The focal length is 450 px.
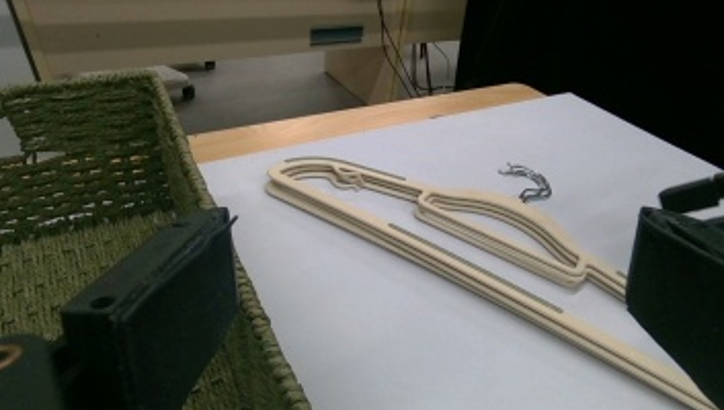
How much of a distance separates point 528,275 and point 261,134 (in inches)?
13.86

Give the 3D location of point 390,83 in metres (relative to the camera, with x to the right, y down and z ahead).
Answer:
(0.123, -0.510, 1.853)

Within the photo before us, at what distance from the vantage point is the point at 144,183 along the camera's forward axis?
0.370 metres

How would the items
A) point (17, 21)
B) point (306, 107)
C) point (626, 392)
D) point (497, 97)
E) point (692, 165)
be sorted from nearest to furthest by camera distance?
1. point (626, 392)
2. point (692, 165)
3. point (497, 97)
4. point (17, 21)
5. point (306, 107)

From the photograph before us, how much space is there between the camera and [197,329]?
0.260ft

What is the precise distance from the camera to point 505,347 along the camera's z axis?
306 mm

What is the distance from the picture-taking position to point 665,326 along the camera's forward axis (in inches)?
3.21

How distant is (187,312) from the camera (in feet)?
0.247

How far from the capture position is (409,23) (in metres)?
1.721

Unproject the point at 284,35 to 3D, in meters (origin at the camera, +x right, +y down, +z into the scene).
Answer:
(-0.263, -0.576, 1.520)

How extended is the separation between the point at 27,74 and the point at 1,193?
1.125 metres

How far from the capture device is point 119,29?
4.211 ft

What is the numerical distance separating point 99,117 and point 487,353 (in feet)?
1.052

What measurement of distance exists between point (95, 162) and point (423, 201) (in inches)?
10.72

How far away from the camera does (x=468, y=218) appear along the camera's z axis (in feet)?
1.382

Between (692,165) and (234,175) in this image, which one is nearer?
(234,175)

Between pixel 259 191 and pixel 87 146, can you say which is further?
pixel 259 191
